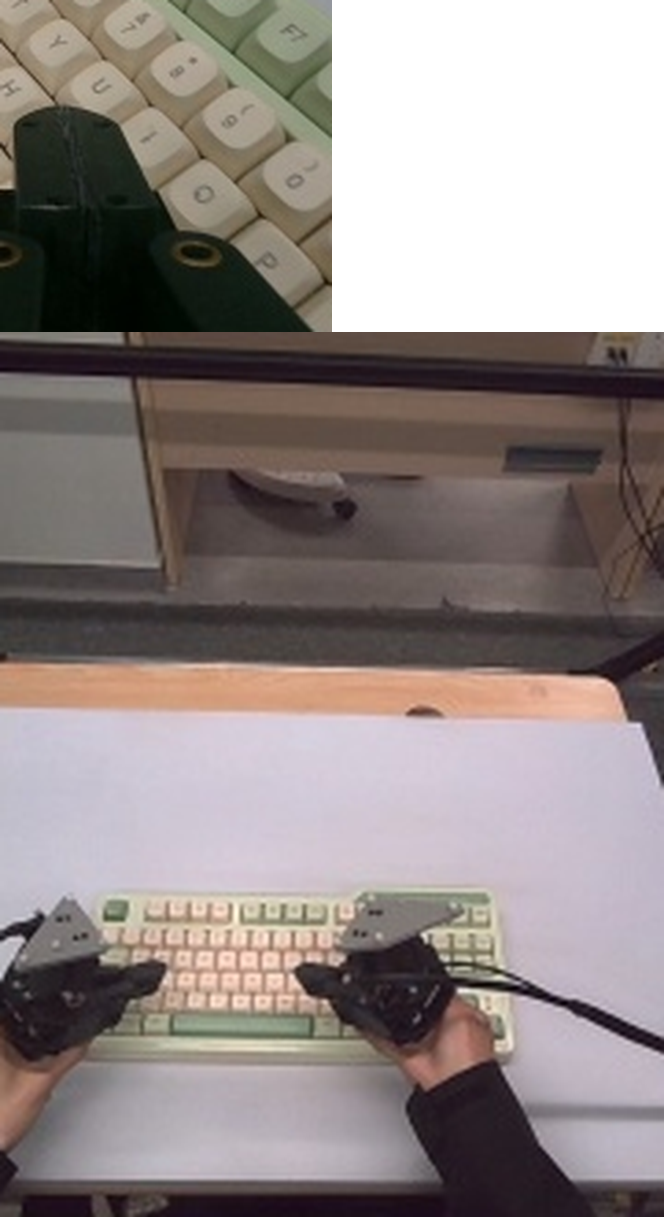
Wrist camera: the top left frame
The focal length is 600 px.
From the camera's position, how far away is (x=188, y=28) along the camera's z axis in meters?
0.167

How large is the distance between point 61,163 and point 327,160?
0.077 m

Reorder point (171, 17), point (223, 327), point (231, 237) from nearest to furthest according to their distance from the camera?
point (223, 327)
point (231, 237)
point (171, 17)

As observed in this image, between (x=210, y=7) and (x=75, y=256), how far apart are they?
0.348 ft

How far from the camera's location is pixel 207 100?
153 millimetres

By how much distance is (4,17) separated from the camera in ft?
0.531

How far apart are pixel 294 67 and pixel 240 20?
0.062 ft

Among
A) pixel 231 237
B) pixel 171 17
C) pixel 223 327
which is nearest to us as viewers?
pixel 223 327

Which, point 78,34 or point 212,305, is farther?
point 78,34

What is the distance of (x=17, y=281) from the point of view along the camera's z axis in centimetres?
6.4

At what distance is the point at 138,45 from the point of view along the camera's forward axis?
0.157 m

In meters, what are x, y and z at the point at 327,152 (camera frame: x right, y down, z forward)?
(0.036, -0.004, 0.154)

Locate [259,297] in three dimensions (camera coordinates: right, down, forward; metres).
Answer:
(0.009, 0.013, 0.066)

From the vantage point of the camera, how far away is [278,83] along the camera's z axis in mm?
159

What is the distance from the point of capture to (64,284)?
7.6 cm

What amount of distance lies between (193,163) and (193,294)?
0.271ft

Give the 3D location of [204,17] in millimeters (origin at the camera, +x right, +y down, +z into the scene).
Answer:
(10, -40, 167)

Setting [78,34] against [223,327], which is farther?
[78,34]

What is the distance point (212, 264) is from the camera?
7.1cm

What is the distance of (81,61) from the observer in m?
0.156

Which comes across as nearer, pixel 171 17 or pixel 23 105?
pixel 23 105

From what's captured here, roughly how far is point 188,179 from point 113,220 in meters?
0.068

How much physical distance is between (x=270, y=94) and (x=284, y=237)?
38 mm
